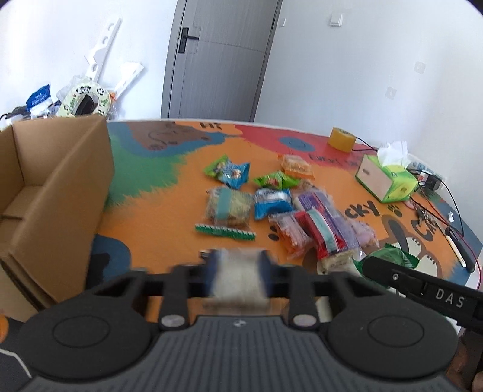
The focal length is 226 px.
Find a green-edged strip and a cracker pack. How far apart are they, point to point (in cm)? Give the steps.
Green-edged strip: at (225, 232), depth ≈ 23.6 cm
Cracker pack: at (228, 207), depth ≈ 24.6 cm
Difference across the image ≈ 2.8 cm
Depth difference = 24.6 - 23.6 = 1.0 cm
Distance = sqrt(difference across the image^2 + depth difference^2) = sqrt(2.8^2 + 1.0^2) = 3.0 cm
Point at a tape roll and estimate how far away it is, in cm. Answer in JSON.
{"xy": [341, 139], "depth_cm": 58.2}
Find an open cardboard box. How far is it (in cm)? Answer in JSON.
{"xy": [57, 187], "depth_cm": 10.9}
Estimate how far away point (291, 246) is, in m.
0.226
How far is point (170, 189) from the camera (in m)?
0.288
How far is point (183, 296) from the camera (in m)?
0.073
